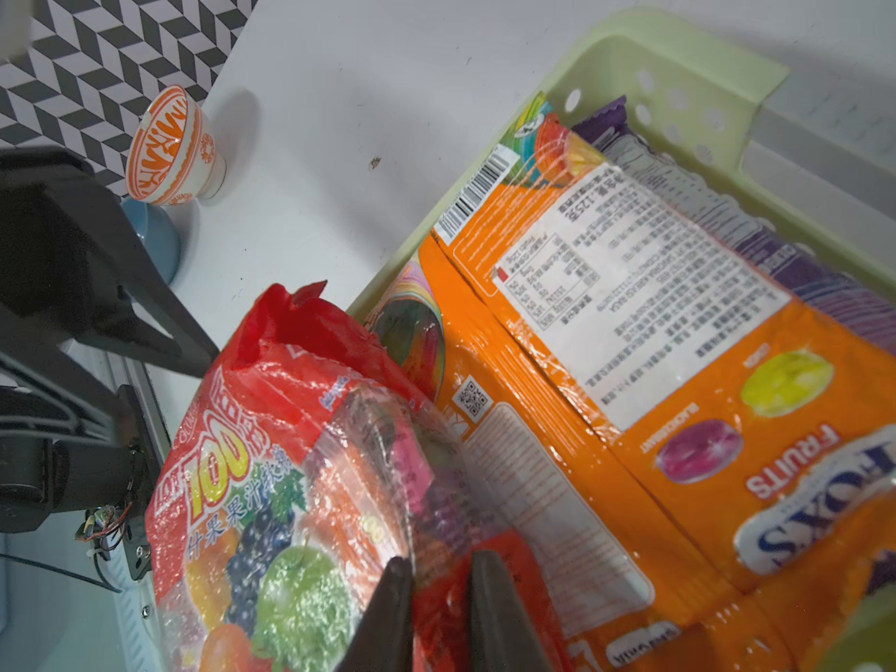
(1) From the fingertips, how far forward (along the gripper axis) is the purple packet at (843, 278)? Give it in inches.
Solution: 1.7 in.
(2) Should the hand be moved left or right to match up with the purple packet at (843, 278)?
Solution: Right.
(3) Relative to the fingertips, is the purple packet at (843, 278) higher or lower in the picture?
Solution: Higher.
